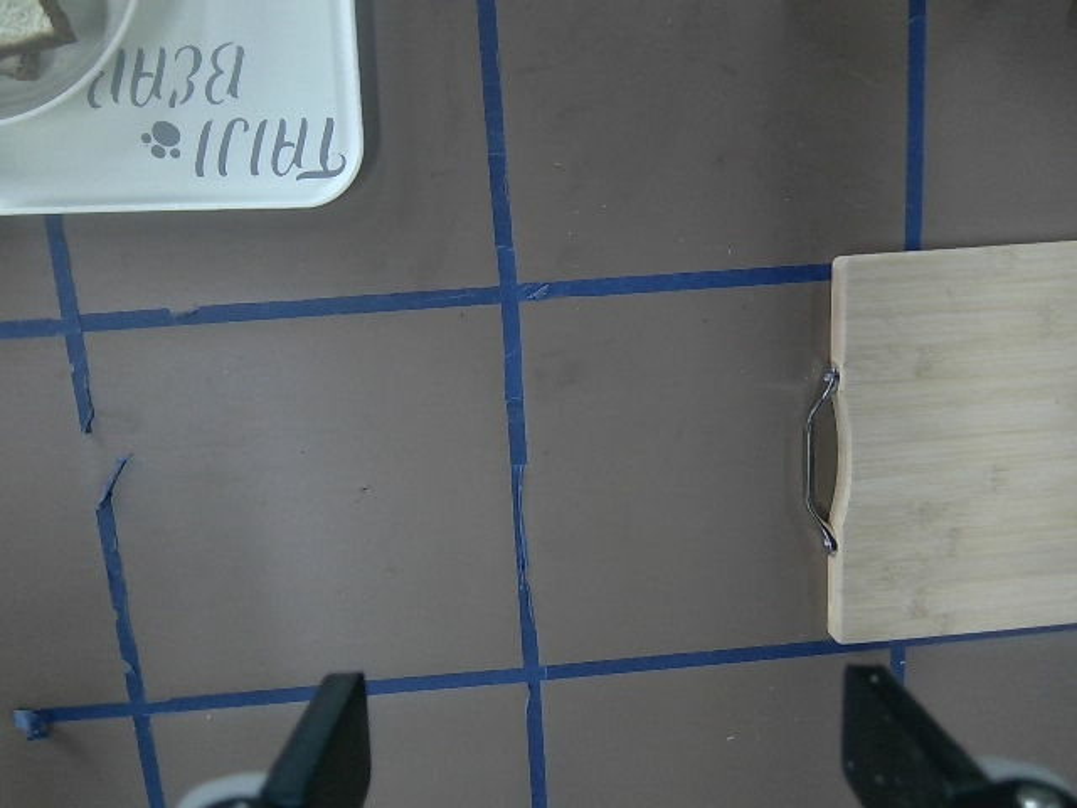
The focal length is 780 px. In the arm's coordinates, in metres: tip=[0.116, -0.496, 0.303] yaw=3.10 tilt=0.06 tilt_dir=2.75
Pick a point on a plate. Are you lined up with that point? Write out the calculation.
Plate: pixel (73, 59)
Spot straight below the gripper: (533, 434)
Gap right in the picture ~ -0.238 m
Gap up in the picture ~ 0.209 m
Picture right, in the arm's axes = (cos(yaw), sin(yaw)) = (cos(3.10), sin(3.10)) = (-0.999, 0.042)
Picture up, in the arm's axes = (-sin(yaw), cos(yaw)) = (-0.042, -0.999)
Move = gap right * picture right + gap up * picture up = -0.238 * (-0.999, 0.042) + 0.209 * (-0.042, -0.999) = (0.229, -0.219) m
Goal = tip + move = (0.116, -0.496) + (0.229, -0.219) = (0.345, -0.715) m
Length of the move = sqrt(0.229**2 + (-0.219)**2) = 0.317 m
Lined up (within 0.02 m)? 0.317 >= 0.02, so no
